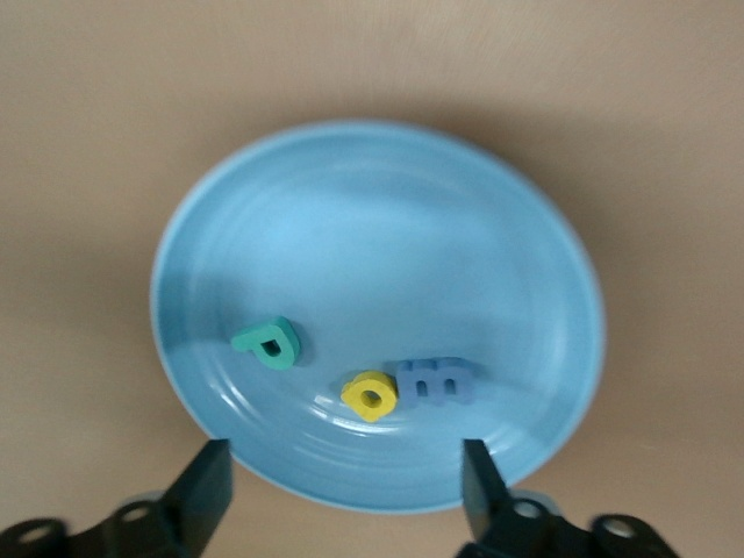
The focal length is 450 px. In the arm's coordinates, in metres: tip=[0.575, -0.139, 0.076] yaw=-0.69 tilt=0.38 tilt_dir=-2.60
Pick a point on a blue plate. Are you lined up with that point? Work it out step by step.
Blue plate: at (401, 244)
Going straight down, the gripper lands at: (371, 354)
Offset right in the picture ≈ 0.014 m
Offset up in the picture ≈ 0.057 m
Picture right, in the arm's axes = (cos(yaw), sin(yaw)) = (cos(-0.69), sin(-0.69)) = (0.771, -0.637)
Picture up, in the arm's axes = (-sin(yaw), cos(yaw)) = (0.637, 0.771)
Move = offset right × picture right + offset up × picture up = 0.014 × (0.771, -0.637) + 0.057 × (0.637, 0.771) = (0.047, 0.035) m
New position = tip + move = (0.575, -0.139) + (0.047, 0.035) = (0.622, -0.104) m
Length of the move = √(0.047² + 0.035²) = 0.059 m
Lined up (within 0.02 m)? 0.059 ≥ 0.02, so no
